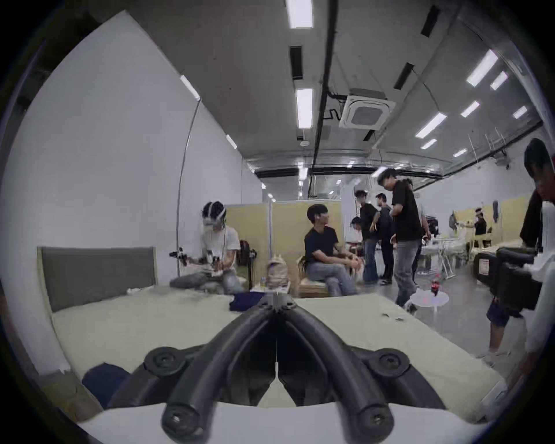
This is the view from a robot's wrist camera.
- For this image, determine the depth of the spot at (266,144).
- I'd estimate 23.5 ft.
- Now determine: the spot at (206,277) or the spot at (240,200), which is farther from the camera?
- The spot at (240,200).
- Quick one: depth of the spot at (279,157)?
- 25.2 ft or so.
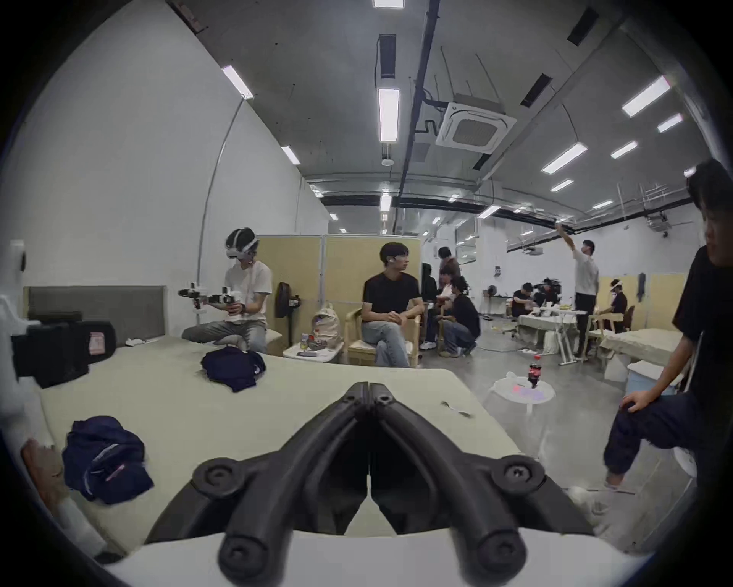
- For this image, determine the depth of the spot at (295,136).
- I'd estimate 16.9 ft.
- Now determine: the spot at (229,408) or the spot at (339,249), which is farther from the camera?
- The spot at (339,249).
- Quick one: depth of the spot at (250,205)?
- 7.7 ft or so.
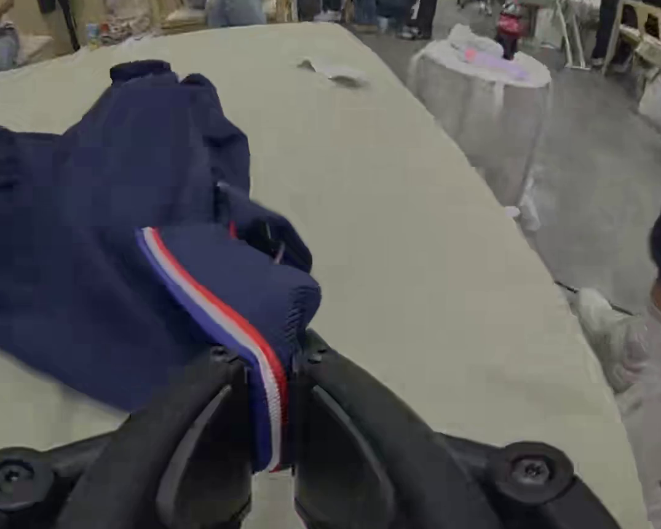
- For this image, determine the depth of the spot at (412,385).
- I'd estimate 0.7 ft.
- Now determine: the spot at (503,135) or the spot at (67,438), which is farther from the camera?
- The spot at (503,135).
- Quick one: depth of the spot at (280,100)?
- 1.5 ft or so.
